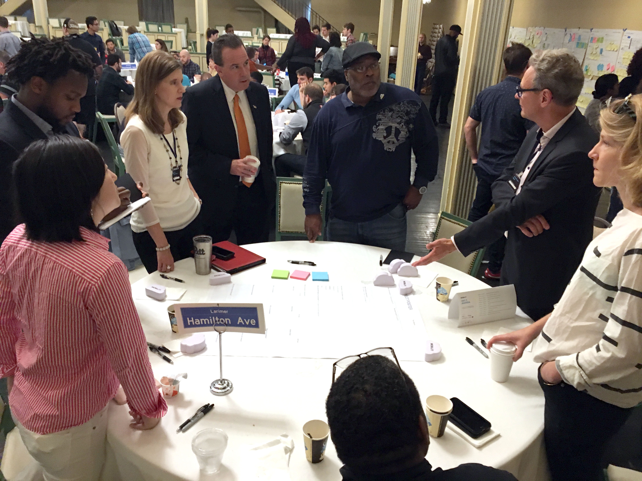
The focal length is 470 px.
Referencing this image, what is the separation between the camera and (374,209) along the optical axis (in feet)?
8.31

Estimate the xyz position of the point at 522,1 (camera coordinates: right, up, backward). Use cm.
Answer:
(345, 410, -814)

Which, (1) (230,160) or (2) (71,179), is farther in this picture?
(1) (230,160)

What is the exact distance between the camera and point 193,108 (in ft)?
8.58

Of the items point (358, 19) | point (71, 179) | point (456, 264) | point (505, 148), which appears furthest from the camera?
point (358, 19)

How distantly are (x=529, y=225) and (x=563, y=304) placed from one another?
640 millimetres

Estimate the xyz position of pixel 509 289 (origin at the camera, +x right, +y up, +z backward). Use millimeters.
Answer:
(707, -183, -1780)

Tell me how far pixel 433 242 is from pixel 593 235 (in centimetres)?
82

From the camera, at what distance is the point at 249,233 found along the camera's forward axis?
119 inches

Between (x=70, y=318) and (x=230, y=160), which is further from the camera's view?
(x=230, y=160)

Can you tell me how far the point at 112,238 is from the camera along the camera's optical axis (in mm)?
3416

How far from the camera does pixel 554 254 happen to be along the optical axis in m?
1.81

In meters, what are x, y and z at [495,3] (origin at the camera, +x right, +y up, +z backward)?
(1.25, 1.70, -3.38)

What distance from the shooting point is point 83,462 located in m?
1.25

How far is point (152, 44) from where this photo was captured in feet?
38.4

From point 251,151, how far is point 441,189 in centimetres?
390

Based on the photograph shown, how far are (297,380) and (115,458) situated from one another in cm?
54

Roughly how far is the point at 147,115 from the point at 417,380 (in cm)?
155

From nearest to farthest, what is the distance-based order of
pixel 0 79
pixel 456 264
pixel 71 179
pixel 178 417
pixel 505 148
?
pixel 71 179 → pixel 178 417 → pixel 456 264 → pixel 505 148 → pixel 0 79

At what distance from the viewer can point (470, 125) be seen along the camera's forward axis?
365cm

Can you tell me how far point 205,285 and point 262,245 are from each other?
491 millimetres

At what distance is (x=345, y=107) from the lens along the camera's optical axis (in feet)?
8.20

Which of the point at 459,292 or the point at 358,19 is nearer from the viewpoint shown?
the point at 459,292
